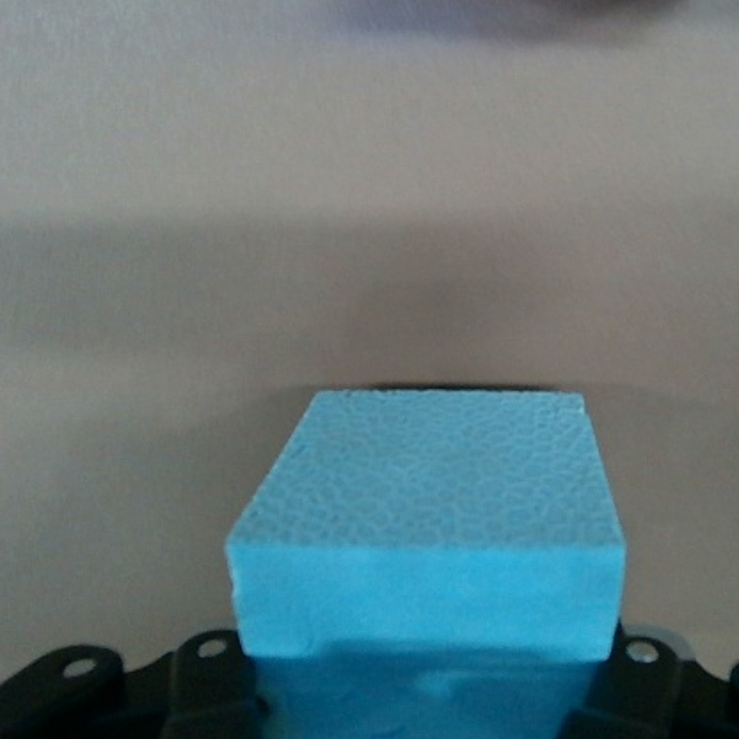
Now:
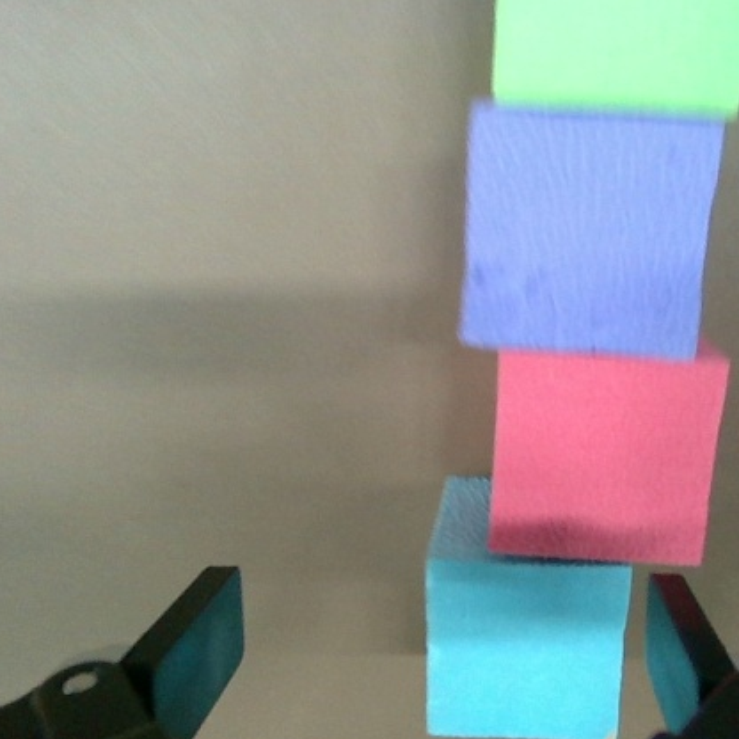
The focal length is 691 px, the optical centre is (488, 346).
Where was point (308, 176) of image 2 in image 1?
out of view
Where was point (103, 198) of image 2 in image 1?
out of view
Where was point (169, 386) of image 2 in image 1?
out of view
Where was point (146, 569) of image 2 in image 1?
out of view
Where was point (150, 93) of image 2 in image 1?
out of view
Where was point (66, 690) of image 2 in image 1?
on the gripper
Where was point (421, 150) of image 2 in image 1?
out of view
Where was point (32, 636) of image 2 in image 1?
out of view
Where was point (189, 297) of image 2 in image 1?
out of view
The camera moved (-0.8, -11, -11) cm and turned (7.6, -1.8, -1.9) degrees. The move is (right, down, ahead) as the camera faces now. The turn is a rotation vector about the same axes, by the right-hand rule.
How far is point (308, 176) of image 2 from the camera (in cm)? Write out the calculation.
Same point in image 1: out of view, so can't triangulate
Estimated depth ≈ 22.8 cm
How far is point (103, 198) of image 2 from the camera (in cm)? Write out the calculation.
Same point in image 1: out of view, so can't triangulate
Estimated depth ≈ 23.2 cm
